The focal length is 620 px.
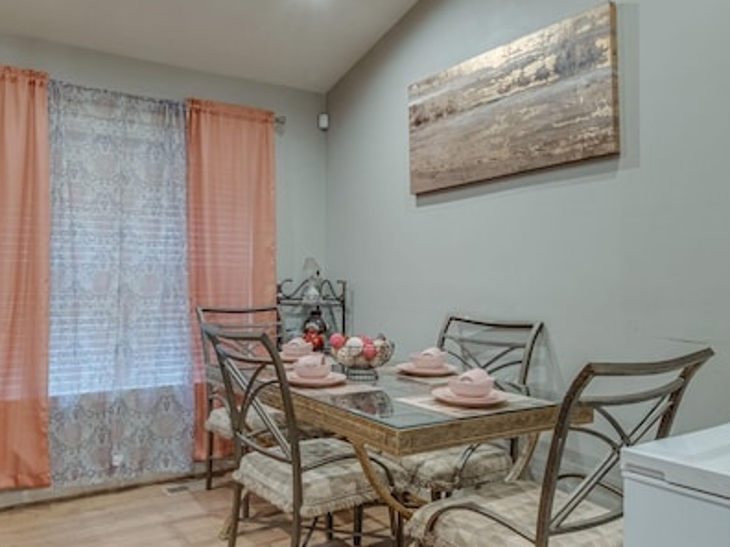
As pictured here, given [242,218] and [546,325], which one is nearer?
[546,325]

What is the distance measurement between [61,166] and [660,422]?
3.05 meters

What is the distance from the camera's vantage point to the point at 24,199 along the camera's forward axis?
312cm

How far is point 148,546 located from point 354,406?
58.9 inches

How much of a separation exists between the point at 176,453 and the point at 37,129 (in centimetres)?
198

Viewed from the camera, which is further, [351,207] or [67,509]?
[351,207]

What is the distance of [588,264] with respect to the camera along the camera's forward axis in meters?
2.62

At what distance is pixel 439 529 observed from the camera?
1868 mm

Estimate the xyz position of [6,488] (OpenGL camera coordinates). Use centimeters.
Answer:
(-186, -112, -310)

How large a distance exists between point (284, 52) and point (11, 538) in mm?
2984

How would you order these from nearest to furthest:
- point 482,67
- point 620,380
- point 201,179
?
point 620,380 < point 482,67 < point 201,179

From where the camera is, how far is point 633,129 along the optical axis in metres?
2.45

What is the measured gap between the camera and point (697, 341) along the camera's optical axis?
7.43 feet

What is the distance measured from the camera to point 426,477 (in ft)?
7.98

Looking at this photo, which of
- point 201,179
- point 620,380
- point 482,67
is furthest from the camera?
point 201,179

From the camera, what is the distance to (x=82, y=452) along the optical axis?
10.9 ft

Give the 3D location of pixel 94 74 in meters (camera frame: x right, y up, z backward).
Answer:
(-1.53, 1.13, -3.41)

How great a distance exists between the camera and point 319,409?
2.06 meters

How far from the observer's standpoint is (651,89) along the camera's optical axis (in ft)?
7.86

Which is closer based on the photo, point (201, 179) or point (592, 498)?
point (592, 498)

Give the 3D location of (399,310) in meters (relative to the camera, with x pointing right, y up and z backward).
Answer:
(0.19, -0.21, -3.66)

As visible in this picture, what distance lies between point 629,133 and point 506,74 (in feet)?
2.18

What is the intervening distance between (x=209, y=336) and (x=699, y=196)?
1.88 meters
